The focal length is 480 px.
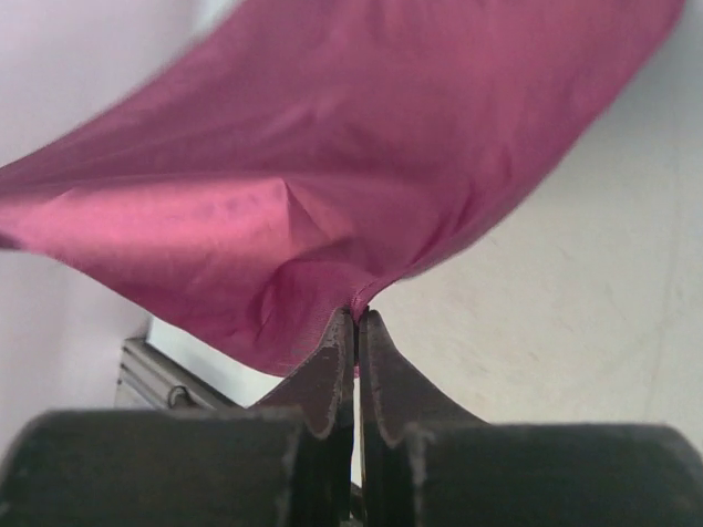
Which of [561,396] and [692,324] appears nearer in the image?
[692,324]

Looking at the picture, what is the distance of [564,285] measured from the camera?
32.1 cm

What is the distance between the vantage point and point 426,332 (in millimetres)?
396

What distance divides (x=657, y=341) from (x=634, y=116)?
14.1cm

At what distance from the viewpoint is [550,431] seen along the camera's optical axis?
3.2cm

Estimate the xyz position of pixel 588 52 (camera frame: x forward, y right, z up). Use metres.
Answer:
(0.288, 0.146, 0.130)

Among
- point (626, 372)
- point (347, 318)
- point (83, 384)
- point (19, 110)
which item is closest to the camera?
point (347, 318)

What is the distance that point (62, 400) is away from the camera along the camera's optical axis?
77.2 cm

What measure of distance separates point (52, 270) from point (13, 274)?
49 mm

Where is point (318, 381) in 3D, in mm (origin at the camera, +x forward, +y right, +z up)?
(89, -6, -22)

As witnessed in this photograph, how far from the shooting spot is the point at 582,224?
31.5 centimetres

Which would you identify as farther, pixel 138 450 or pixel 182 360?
pixel 182 360

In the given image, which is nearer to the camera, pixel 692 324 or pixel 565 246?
pixel 692 324

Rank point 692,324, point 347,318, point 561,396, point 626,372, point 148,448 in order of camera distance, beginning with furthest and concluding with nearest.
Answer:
point 561,396 → point 626,372 → point 692,324 → point 347,318 → point 148,448

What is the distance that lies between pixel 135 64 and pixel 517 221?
0.67 meters

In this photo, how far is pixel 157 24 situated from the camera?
2.502ft

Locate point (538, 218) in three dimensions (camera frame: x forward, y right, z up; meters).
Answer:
(0.335, 0.133, 0.032)

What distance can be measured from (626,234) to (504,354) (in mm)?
117

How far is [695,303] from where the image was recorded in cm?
26.8

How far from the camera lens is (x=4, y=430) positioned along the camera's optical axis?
720mm

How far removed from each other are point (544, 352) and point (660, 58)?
7.94 inches

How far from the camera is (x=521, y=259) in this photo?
0.34m

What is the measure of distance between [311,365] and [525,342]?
276 mm
